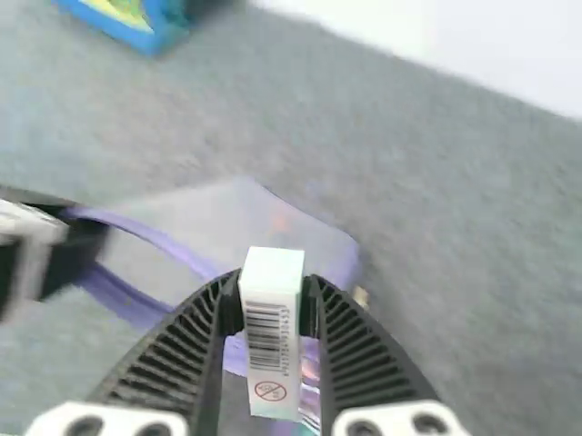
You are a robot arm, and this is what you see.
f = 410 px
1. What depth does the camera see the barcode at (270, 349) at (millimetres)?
131
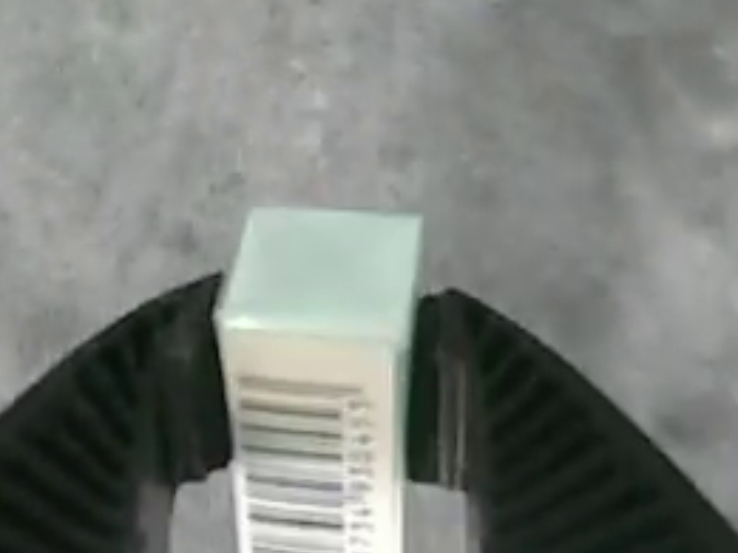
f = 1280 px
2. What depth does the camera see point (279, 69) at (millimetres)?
142
